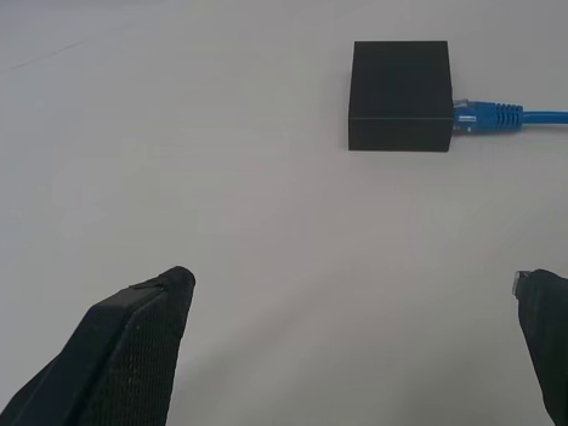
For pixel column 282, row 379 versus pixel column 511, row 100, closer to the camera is pixel column 282, row 379.
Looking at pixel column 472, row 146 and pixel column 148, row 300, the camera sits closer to pixel column 148, row 300.
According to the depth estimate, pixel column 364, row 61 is 221 millimeters from the camera.
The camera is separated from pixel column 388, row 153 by 209 millimeters.
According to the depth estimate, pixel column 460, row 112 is 202 millimeters from the camera.
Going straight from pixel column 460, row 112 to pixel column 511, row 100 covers 32 millimeters.
